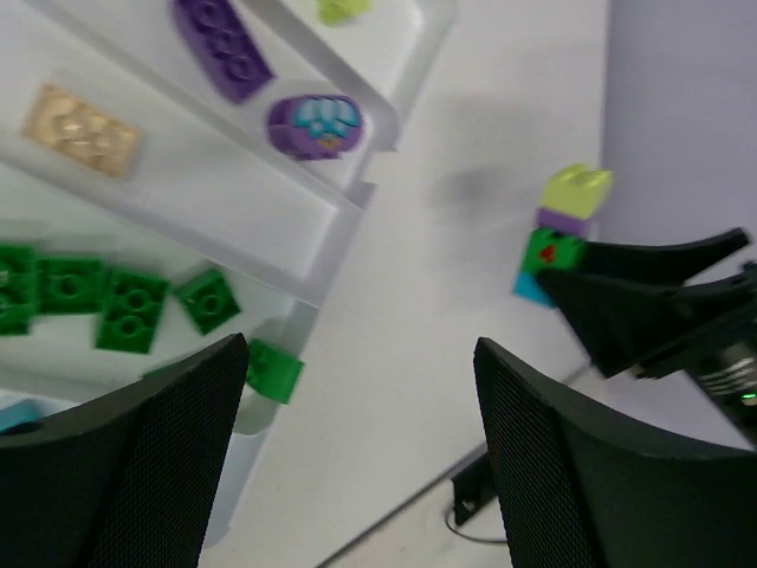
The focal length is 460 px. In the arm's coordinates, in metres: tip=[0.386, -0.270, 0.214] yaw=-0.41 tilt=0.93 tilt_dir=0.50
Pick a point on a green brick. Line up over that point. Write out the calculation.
Green brick: at (206, 296)
Where the gripper would land: (177, 265)
Gap right in the picture: about 0.011 m
Gap up in the picture: about -0.019 m
Picture right, in the arm's axes = (cos(yaw), sin(yaw)) = (cos(-0.41), sin(-0.41)) = (0.917, -0.399)
Picture up, in the arm's axes = (-sin(yaw), cos(yaw)) = (0.399, 0.917)
Move = gap right * picture right + gap up * picture up = 0.011 * (0.917, -0.399) + (-0.019) * (0.399, 0.917) = (0.003, -0.022) m
New position = tip + move = (0.386, -0.270) + (0.003, -0.022) = (0.389, -0.292) m
Distance to move = sqrt(0.003^2 + (-0.022)^2) = 0.022 m
Lined up to begin with (within 0.02 m)? 0.022 >= 0.02, so no
